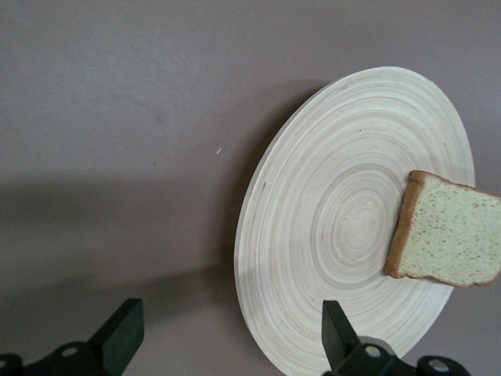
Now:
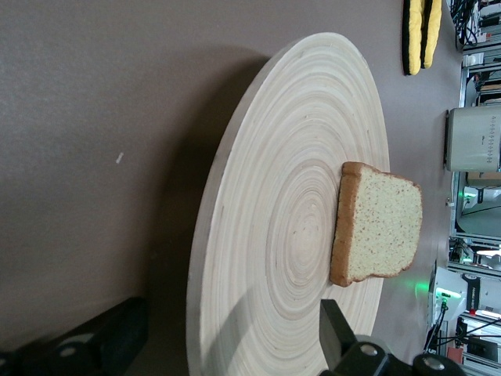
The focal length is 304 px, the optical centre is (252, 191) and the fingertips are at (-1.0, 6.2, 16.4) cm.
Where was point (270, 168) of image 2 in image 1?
[320, 165]
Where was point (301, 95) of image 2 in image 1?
[354, 114]
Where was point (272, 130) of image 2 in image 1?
[320, 139]
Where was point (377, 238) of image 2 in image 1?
[441, 244]
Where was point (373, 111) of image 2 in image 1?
[451, 126]
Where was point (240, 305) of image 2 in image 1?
[280, 254]
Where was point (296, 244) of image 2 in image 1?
[346, 229]
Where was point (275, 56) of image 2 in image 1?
[318, 91]
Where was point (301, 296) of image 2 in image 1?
[348, 272]
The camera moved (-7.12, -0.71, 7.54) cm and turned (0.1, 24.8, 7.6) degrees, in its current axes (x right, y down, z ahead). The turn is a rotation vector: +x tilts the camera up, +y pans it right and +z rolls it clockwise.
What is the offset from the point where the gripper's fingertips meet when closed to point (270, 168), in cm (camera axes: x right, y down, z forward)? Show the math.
Match in image 1: (320, 165)
Lens distortion: small
With the camera's turn undone = (320, 165) rotated by (-0.1, -24.8, -7.6) degrees = (183, 166)
Parallax in x = 183 − 270 = -87 px
Pixels from centre = 183 − 252 = -69 px
Depth = (focal length × move right − pixels from centre × move ahead) ÷ parallax = (304 × (-7.12) − (-69) × 7.54) ÷ (-87) = (-2164.48 − (-520.26)) ÷ (-87) = -1644.22 ÷ (-87) = 18.9 cm
Right of the camera = (x − centre x) × depth ÷ focal length = (270 − 252) × 18.9 ÷ 304 = 1.1 cm
Down from the camera = (y − centre y) × depth ÷ focal length = (168 − 191) × 18.9 ÷ 304 = -1.4 cm
From the fingertips = (right, down, depth) − fingertips = (1.1, -1.4, 18.9) − (-1.0, 6.2, 16.4) = (2.1, -7.6, 2.5) cm
If I closed now, would that point be between the fingertips? no
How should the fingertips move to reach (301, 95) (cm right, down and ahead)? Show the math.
Match in image 1: (354, 114)
Lens distortion: small
With the camera's turn undone = (354, 114) rotated by (-0.1, -24.8, -7.6) degrees = (209, 114)
Parallax in x = 209 − 301 = -92 px
Pixels from centre = 209 − 252 = -43 px
Depth = (focal length × move right − pixels from centre × move ahead) ÷ parallax = (304 × (-7.12) − (-43) × 7.54) ÷ (-92) = (-2164.48 − (-324.22)) ÷ (-92) = -1840.26 ÷ (-92) = 20.0 cm
Right of the camera = (x − centre x) × depth ÷ focal length = (301 − 252) × 20.0 ÷ 304 = 3.2 cm
Down from the camera = (y − centre y) × depth ÷ focal length = (95 − 191) × 20.0 ÷ 304 = -6.3 cm
From the fingertips = (right, down, depth) − fingertips = (3.2, -6.3, 20.0) − (-1.0, 6.2, 16.4) = (4.2, -12.5, 3.6) cm
If I closed now, would that point be between the fingertips? no
